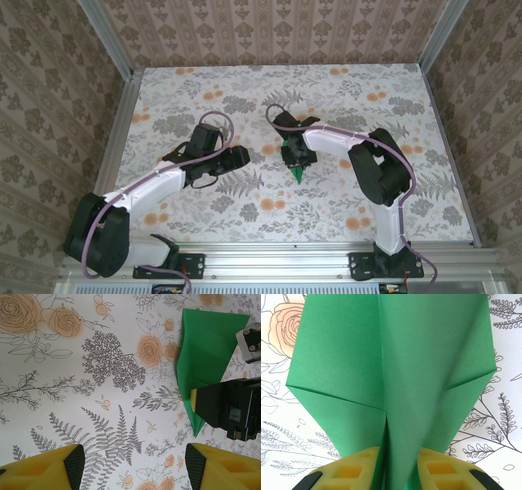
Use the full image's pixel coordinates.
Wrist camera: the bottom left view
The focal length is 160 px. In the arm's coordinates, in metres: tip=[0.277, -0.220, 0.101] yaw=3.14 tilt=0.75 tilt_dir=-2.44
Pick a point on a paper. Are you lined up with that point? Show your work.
Paper: pixel (204, 351)
Going straight down, the gripper lands at: (86, 426)
Offset right in the image ≈ 0.179 m
Offset up in the image ≈ 0.096 m
Image right, in the arm's axes = (cos(yaw), sin(yaw)) = (cos(3.14), sin(3.14)) = (-1.000, 0.002)
Image up, in the arm's axes = (-sin(yaw), cos(yaw)) = (-0.002, -1.000)
Move = offset right × image right + offset up × image up = 0.179 × (-1.000, 0.002) + 0.096 × (-0.002, -1.000) = (-0.179, -0.096) m
Goal = tip + move = (0.277, -0.220) + (-0.179, -0.096) = (0.098, -0.316) m
Length of the move = √((-0.179)² + (-0.096)²) = 0.203 m
Lined up (within 0.02 m)? 0.203 ≥ 0.02, so no
